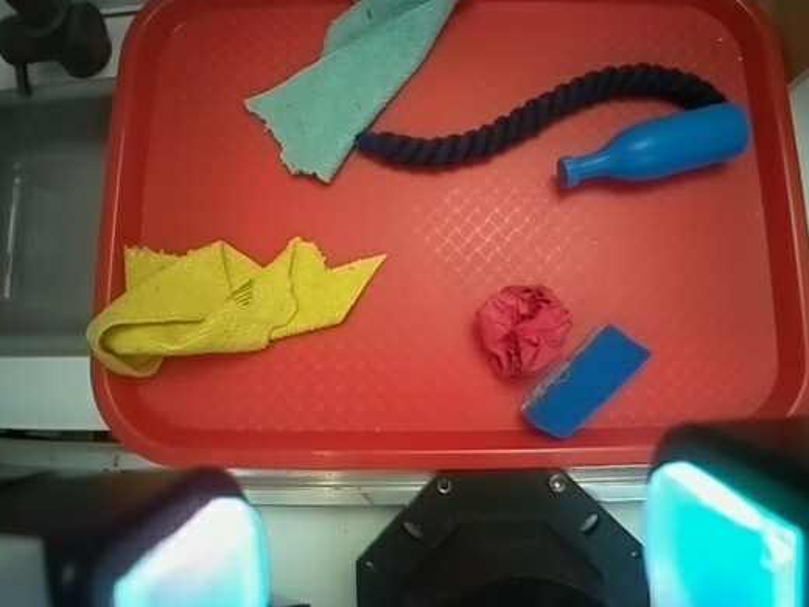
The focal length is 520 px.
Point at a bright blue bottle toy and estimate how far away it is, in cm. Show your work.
Position in the image: (657, 151)
Opposite edges: (647, 122), (662, 178)
Size in the image = sqrt((662 - 647)^2 + (178 - 122)^2) = 58 px
Physical size: about 3.2 cm
Depth = focal length * physical size / size in the image = 520 * 3.2 / 58 = 28.7 cm
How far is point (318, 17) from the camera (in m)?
0.31
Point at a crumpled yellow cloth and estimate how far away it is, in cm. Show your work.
Position in the image: (221, 301)
Opposite edges: (97, 315), (359, 296)
Size in the image = sqrt((359 - 97)^2 + (315 - 296)^2) = 263 px
Physical size: about 13.8 cm
Depth = focal length * physical size / size in the image = 520 * 13.8 / 263 = 27.3 cm
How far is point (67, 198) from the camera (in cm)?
29.6
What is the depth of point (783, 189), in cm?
30.2
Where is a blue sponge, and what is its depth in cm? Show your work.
Position in the image: (587, 382)
Opposite edges: (537, 428), (630, 338)
Size in the image = sqrt((630 - 537)^2 + (428 - 338)^2) = 129 px
Physical size: about 6.9 cm
Depth = focal length * physical size / size in the image = 520 * 6.9 / 129 = 27.8 cm
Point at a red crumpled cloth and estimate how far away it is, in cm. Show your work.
Position in the image: (525, 327)
Opposite edges: (504, 287), (545, 369)
Size in the image = sqrt((545 - 504)^2 + (369 - 287)^2) = 92 px
Physical size: about 4.7 cm
Depth = focal length * physical size / size in the image = 520 * 4.7 / 92 = 26.6 cm
